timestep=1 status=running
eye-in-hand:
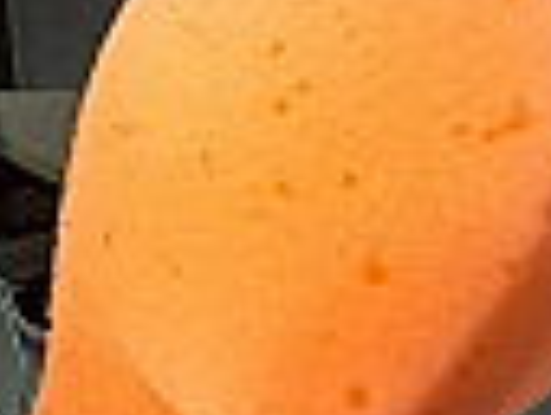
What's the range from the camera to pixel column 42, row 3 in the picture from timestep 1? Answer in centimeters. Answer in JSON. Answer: {"estimate_cm": 49.2}
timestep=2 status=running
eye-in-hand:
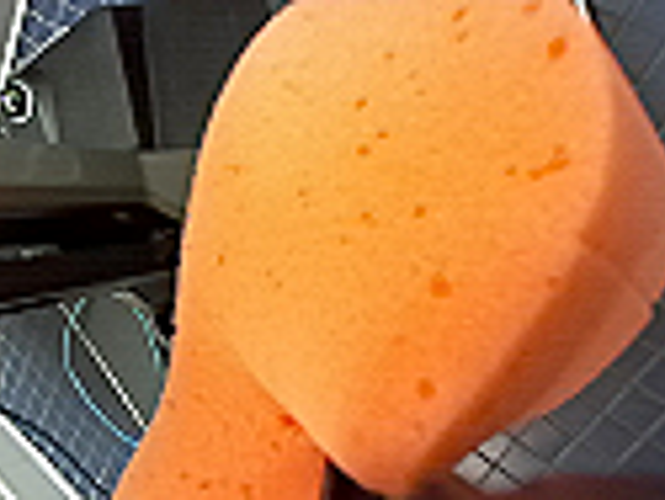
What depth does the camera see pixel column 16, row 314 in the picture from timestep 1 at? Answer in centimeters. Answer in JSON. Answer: {"estimate_cm": 46.2}
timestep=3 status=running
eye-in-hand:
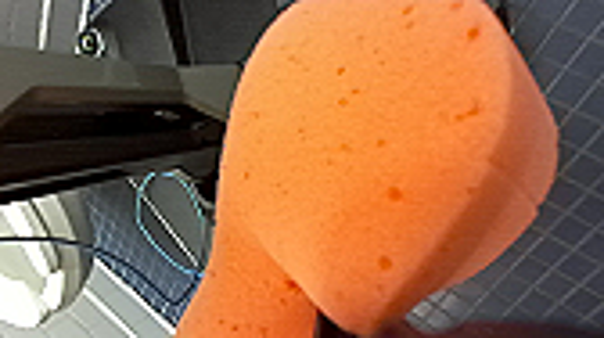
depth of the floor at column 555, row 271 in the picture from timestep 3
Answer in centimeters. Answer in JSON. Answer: {"estimate_cm": 57.8}
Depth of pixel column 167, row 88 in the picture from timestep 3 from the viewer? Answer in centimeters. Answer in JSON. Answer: {"estimate_cm": 26.1}
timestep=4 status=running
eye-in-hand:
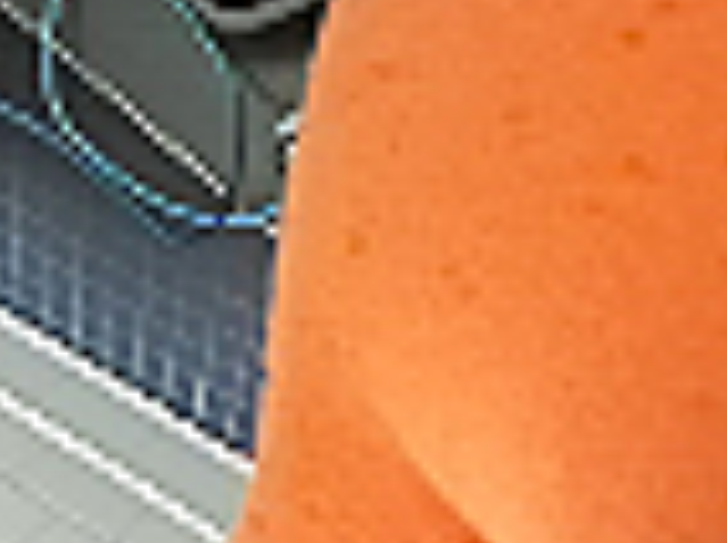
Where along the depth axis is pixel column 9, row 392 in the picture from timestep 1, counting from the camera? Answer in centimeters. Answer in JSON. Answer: {"estimate_cm": 48.7}
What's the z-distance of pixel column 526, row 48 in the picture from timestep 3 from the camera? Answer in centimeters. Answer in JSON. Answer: {"estimate_cm": 51.0}
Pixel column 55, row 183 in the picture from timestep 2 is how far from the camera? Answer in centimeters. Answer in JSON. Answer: {"estimate_cm": 22.4}
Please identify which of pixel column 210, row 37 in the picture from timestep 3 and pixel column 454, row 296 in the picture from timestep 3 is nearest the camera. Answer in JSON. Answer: {"estimate": "pixel column 210, row 37 in the picture from timestep 3"}
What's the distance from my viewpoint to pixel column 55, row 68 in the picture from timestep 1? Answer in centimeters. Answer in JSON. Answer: {"estimate_cm": 49.5}
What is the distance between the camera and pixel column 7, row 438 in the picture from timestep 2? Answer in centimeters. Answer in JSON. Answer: {"estimate_cm": 119.8}
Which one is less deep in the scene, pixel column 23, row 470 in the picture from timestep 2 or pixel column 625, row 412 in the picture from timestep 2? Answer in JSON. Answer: {"estimate": "pixel column 625, row 412 in the picture from timestep 2"}
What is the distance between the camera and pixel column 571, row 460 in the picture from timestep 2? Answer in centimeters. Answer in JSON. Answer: {"estimate_cm": 64.4}
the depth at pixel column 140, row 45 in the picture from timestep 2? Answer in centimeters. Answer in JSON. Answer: {"estimate_cm": 50.5}
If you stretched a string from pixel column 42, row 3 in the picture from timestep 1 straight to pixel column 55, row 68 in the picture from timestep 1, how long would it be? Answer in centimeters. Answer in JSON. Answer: {"estimate_cm": 5.9}
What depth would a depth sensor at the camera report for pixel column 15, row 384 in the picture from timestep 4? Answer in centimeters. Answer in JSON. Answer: {"estimate_cm": 143.7}
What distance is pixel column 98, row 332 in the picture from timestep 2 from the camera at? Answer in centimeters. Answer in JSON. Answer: {"estimate_cm": 52.6}
